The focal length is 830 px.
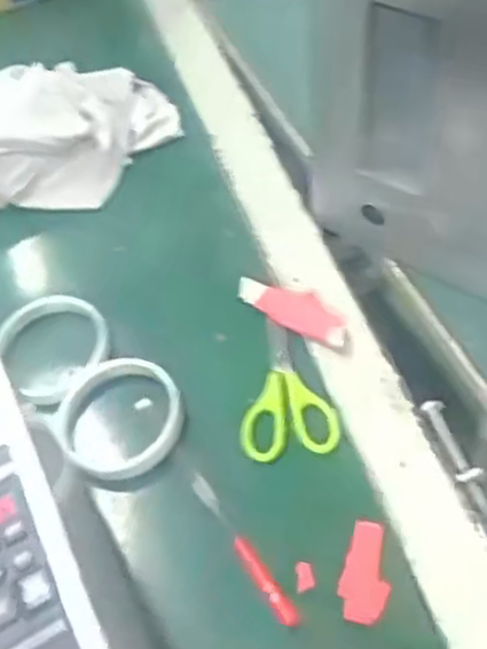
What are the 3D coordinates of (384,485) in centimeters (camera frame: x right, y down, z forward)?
(9.0, 10.1, 54.8)

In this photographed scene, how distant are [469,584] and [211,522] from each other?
0.16m

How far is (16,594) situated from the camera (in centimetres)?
38.8

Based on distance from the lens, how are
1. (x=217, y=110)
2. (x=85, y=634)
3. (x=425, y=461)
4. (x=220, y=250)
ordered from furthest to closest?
(x=217, y=110) > (x=220, y=250) > (x=425, y=461) > (x=85, y=634)

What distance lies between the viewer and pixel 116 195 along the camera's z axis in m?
0.72

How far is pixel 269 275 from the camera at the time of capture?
0.65 meters

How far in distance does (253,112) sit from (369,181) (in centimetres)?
18.9

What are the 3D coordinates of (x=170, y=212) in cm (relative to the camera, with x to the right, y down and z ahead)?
(-6.2, -9.5, 69.8)

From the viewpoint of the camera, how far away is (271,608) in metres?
0.51

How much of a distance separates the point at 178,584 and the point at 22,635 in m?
0.15

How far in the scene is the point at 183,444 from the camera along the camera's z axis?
574 millimetres

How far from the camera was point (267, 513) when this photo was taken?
54.8 centimetres

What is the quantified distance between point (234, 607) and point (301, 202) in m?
0.32

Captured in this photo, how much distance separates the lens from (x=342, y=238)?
67.5 cm

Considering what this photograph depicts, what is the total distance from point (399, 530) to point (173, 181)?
0.35m

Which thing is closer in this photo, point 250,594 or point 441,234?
point 250,594

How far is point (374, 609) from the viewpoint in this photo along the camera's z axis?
1.662 ft

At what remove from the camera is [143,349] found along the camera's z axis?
62.6 centimetres

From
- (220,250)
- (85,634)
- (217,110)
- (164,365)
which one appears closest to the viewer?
(85,634)

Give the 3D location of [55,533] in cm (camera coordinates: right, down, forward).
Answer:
(-8.7, 9.6, 41.1)

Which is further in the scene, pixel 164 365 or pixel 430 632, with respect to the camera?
pixel 164 365

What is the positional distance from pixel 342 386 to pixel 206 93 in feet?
1.08

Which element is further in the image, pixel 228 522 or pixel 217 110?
pixel 217 110
